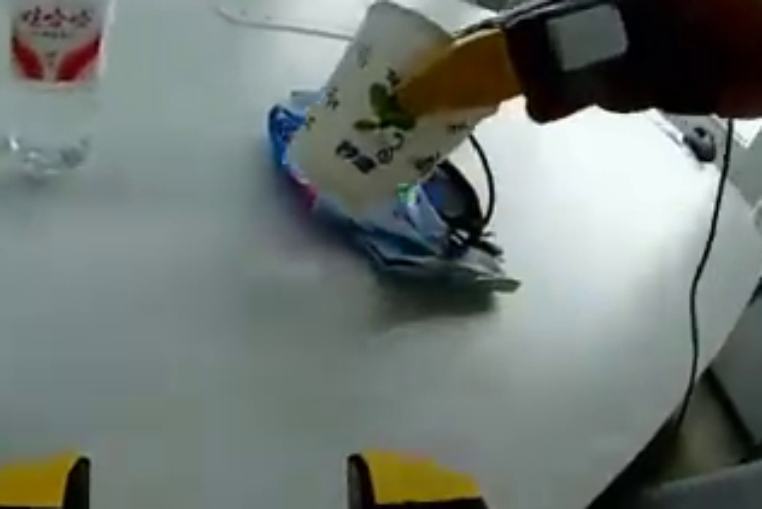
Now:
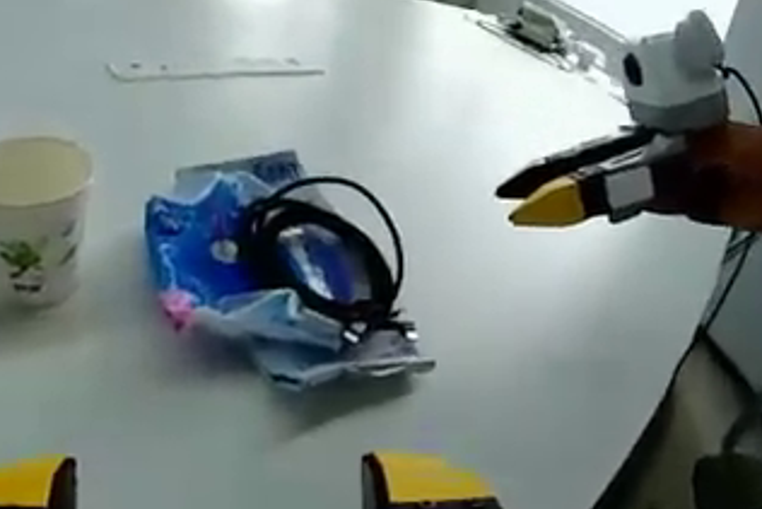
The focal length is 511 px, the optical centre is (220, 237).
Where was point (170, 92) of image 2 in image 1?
[274, 38]
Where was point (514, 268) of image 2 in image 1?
[576, 238]
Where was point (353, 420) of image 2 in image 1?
[447, 319]
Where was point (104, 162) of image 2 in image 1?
[219, 79]
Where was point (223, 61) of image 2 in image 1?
[316, 22]
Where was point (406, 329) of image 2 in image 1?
[494, 251]
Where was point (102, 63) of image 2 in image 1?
[210, 5]
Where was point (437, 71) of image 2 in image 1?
hidden
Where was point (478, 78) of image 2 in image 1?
hidden
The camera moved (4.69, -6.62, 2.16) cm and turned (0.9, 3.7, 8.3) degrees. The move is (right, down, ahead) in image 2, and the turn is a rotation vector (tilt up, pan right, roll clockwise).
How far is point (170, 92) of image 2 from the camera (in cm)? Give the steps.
Match in image 1: (274, 38)
Lens distortion: too large to triangulate
Depth by eye ≈ 52.8 cm
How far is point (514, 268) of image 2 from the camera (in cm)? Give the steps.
Match in image 1: (576, 238)
Lens distortion: too large to triangulate
Depth by eye ≈ 39.1 cm
